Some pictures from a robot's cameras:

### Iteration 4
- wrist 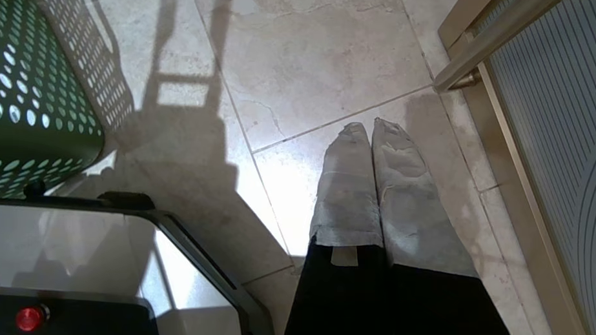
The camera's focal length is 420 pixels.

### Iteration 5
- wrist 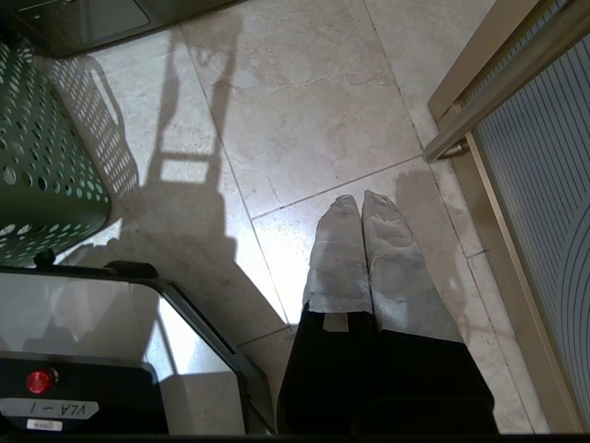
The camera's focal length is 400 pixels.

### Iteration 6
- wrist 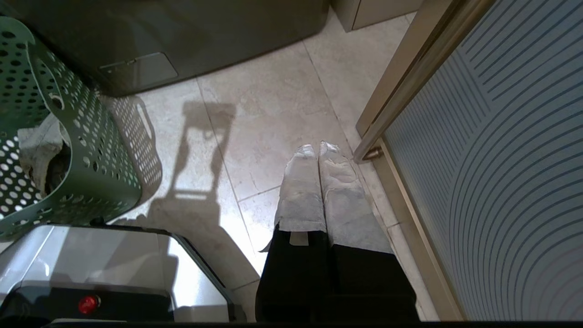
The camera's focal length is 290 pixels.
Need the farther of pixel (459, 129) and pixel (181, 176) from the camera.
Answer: pixel (181, 176)
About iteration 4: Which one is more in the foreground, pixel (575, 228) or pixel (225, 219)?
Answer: pixel (575, 228)
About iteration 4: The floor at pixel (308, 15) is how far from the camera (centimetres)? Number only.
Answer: 69.3
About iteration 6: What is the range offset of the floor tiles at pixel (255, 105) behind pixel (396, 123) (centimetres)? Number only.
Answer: 20.5
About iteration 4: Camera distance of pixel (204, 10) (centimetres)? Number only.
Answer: 70.9
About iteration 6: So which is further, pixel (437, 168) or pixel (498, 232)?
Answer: pixel (437, 168)
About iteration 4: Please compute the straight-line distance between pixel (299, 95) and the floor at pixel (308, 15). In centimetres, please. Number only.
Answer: 13.5
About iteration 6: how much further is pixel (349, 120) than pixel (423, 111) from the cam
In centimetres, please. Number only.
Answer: 30.6
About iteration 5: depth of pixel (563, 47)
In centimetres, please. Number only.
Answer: 25.5
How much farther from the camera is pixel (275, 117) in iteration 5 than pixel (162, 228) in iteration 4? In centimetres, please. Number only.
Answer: 24.1
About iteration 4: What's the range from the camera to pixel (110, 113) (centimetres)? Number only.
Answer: 72.3
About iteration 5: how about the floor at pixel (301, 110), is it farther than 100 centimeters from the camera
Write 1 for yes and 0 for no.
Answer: 0
